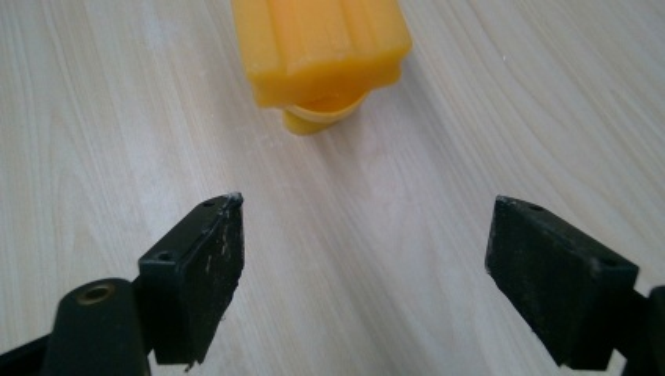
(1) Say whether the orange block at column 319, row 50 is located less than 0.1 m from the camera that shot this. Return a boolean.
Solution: False
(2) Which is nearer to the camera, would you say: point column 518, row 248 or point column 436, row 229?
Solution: I'd say point column 518, row 248.
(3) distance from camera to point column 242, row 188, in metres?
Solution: I'd estimate 0.211 m.
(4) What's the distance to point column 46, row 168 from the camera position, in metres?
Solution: The camera is 0.211 m from point column 46, row 168.
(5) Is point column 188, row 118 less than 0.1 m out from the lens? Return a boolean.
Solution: False
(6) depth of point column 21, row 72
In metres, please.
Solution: About 0.230 m.
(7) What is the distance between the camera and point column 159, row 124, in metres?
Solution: I'd estimate 0.222 m.
